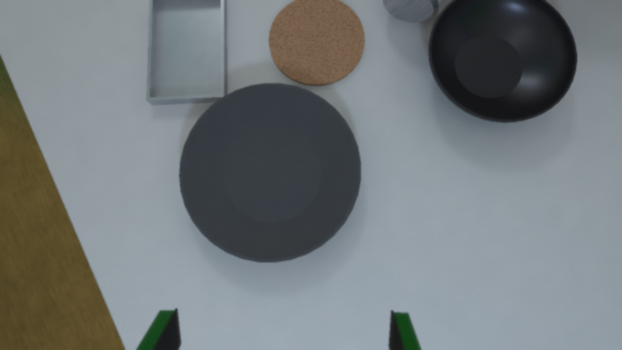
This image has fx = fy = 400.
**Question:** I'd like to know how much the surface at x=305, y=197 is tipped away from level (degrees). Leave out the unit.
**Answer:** 0

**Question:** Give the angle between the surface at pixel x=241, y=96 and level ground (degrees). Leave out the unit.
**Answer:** 34

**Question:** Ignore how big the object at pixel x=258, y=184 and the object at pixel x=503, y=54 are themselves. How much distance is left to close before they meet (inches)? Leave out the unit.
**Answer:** 3.4

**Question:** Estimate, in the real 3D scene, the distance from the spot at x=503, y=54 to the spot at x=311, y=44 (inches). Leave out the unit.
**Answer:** 7.4

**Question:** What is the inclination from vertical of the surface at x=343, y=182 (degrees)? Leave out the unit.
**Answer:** 55

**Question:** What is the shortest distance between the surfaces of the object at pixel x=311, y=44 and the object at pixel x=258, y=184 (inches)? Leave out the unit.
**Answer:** 0.9

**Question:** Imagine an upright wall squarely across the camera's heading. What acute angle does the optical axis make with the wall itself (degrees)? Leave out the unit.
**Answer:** 10

